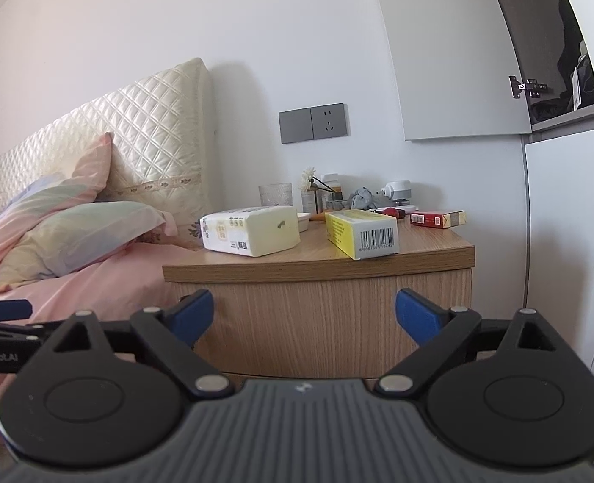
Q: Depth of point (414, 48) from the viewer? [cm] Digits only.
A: 63.8
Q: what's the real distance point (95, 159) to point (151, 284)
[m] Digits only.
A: 0.476
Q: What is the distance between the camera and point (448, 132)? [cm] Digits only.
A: 66.4
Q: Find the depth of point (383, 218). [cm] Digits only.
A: 33.4
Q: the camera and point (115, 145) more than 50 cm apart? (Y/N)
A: Y
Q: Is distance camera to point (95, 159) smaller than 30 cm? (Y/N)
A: N
